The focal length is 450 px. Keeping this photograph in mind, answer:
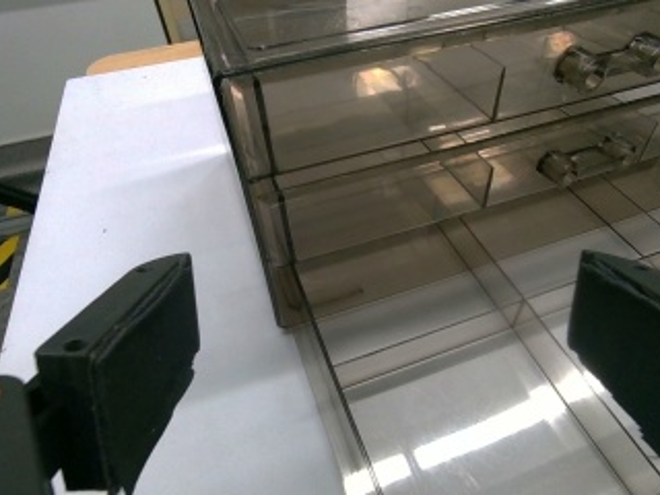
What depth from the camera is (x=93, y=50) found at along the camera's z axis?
1.170 meters

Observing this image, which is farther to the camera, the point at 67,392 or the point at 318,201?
the point at 318,201

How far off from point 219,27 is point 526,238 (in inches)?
6.08

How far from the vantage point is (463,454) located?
0.465 ft

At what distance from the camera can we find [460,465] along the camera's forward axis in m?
0.139

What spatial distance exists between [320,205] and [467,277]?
0.276 ft

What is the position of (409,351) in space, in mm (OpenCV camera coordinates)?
(30, 39, 168)

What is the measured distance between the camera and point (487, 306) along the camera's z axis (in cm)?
18.0

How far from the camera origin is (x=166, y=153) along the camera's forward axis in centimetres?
27.1

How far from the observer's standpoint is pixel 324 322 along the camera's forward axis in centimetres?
18.0

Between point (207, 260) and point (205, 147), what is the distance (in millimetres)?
96

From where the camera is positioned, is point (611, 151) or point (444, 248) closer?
point (611, 151)

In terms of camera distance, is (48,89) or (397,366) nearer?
(397,366)

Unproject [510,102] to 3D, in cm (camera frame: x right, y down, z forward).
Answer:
(5.7, -4.6, 14.0)

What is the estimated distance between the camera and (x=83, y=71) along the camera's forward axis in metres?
1.190

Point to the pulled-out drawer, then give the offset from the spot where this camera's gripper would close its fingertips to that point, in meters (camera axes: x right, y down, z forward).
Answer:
(518, 394), offset (0.055, 0.044, 0.040)

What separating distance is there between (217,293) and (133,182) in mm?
103

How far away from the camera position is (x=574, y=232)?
203 millimetres
